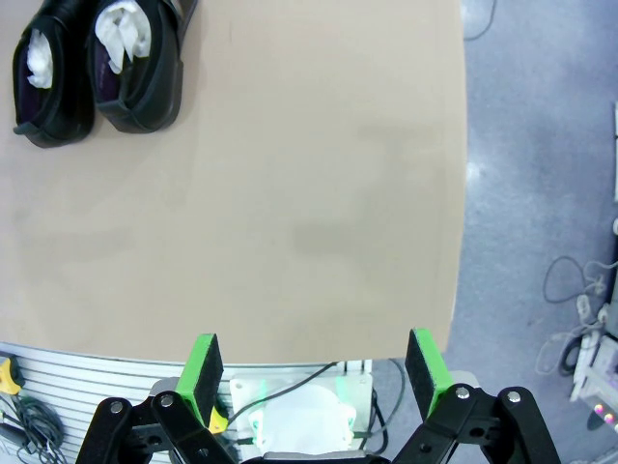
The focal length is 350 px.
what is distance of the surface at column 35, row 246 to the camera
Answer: ~35.6 cm
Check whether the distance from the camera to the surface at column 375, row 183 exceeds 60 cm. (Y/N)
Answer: N
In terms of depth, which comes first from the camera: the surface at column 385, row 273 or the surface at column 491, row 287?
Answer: The surface at column 385, row 273
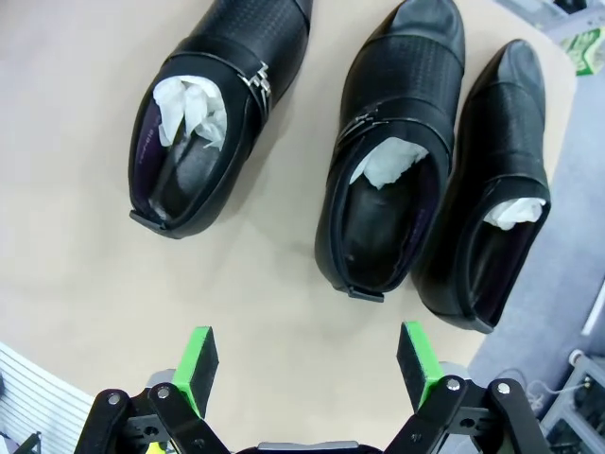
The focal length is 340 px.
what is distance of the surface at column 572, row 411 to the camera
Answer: ~123.2 cm
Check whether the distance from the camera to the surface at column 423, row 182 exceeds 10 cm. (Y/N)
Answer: Y
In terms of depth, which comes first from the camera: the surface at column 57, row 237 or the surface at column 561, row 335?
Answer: The surface at column 57, row 237
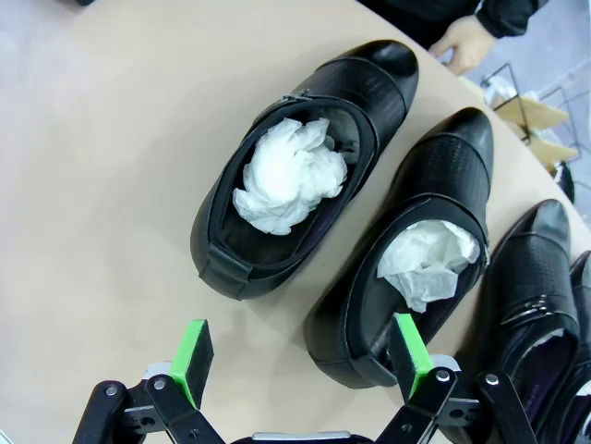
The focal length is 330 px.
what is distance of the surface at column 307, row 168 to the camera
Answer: ~20.1 cm
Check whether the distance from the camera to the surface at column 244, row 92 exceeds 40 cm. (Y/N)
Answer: N
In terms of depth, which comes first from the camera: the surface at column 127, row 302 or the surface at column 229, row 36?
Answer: The surface at column 127, row 302
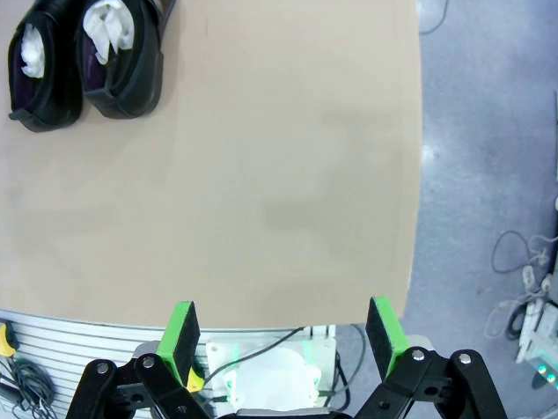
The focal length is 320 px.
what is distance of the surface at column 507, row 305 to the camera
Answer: ~145.9 cm
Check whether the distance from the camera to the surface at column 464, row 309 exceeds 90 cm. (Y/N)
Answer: Y
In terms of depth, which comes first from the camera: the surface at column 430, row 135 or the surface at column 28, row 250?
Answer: The surface at column 28, row 250
